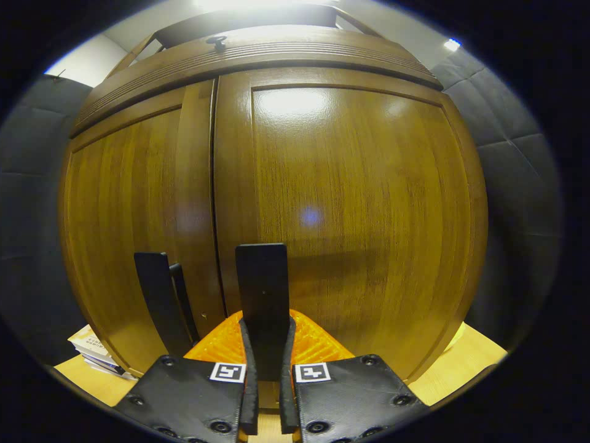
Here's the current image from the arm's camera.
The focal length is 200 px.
In the actual world, pixel (367, 294) is how far from pixel (304, 297)?
5.5 centimeters.

From where this photo was taken, how far away is pixel (309, 191)?
14.2 centimeters.

What distance is pixel (303, 269) from the camera at?
14.4 centimeters.

How far from the camera would you say pixel (149, 336) is?
13.8 centimeters.

distance from camera to pixel (367, 294)?
15.0 centimeters.

How much distance separates the camera from pixel (304, 297)?
14.5 centimeters.

What distance separates pixel (258, 212) from the camera?
14.0 centimeters.

Not the pixel distance, the real one: how far is pixel (258, 212) from pixel (303, 269)?
5.9 centimeters.

